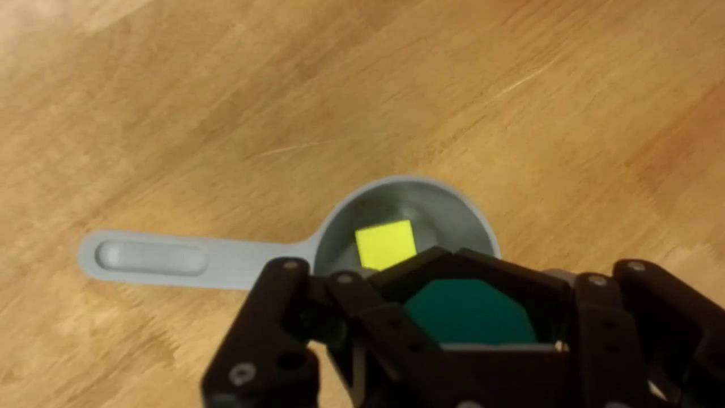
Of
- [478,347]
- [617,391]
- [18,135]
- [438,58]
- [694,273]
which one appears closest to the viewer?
[617,391]

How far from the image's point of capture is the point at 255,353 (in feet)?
0.298

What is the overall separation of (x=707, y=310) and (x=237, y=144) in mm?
201

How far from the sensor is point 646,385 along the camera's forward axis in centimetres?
7.5

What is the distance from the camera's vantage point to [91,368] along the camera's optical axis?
204mm

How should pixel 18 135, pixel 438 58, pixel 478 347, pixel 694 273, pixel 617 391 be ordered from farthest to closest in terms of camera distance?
pixel 694 273 → pixel 438 58 → pixel 18 135 → pixel 478 347 → pixel 617 391

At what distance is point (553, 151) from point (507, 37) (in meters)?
0.076

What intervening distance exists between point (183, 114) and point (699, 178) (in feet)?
1.075

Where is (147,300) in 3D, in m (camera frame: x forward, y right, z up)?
(0.210, -0.109, -0.047)

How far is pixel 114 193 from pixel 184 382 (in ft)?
0.335

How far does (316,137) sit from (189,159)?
0.067m

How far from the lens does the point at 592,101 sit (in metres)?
0.265

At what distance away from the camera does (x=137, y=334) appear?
0.684ft

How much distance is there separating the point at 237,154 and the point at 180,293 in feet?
0.253

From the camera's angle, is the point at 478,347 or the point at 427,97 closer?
the point at 478,347

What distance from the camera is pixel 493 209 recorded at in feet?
0.820

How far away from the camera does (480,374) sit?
76mm

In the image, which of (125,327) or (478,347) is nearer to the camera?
(478,347)

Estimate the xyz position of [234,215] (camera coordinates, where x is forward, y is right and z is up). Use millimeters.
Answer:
(219, -68, -5)

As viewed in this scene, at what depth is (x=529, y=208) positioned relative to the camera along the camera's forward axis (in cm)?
25.5

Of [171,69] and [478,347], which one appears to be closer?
[478,347]

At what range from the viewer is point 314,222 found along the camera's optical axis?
0.228m

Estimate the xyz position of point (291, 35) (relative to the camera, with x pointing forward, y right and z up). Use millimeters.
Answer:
(227, -39, 93)
